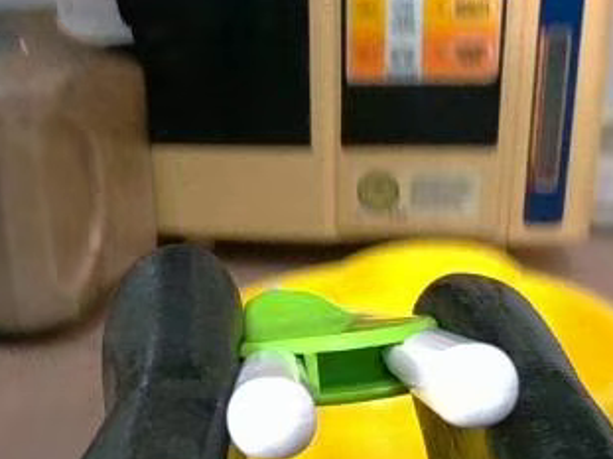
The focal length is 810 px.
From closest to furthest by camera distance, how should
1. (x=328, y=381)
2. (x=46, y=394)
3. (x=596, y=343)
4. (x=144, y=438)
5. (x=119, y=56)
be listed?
(x=144, y=438) → (x=328, y=381) → (x=596, y=343) → (x=46, y=394) → (x=119, y=56)

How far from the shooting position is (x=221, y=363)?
79 millimetres

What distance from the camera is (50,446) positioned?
24.6 centimetres

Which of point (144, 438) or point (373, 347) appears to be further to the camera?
point (373, 347)

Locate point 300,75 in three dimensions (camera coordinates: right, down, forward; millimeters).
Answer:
(-3, -69, 363)

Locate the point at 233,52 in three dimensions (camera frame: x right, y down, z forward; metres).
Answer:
(-0.033, -0.080, 0.365)

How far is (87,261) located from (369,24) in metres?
0.158

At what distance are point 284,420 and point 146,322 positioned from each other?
0.021m

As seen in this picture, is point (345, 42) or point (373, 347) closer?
point (373, 347)

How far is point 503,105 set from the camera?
35.7 centimetres

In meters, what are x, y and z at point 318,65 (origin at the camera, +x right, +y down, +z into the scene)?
(0.005, -0.073, 0.361)

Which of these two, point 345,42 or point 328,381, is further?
point 345,42

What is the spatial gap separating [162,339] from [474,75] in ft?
0.985

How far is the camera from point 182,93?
37.5 centimetres

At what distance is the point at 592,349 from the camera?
0.198 meters

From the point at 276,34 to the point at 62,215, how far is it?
128 millimetres

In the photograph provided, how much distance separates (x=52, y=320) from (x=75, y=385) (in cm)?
3.5

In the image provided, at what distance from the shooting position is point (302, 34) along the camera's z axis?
358 mm

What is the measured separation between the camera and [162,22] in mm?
368

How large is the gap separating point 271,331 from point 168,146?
30.1cm

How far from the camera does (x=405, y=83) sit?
35.8 cm

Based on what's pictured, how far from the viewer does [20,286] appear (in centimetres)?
30.0

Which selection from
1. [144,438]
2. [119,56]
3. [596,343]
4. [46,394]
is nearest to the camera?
[144,438]
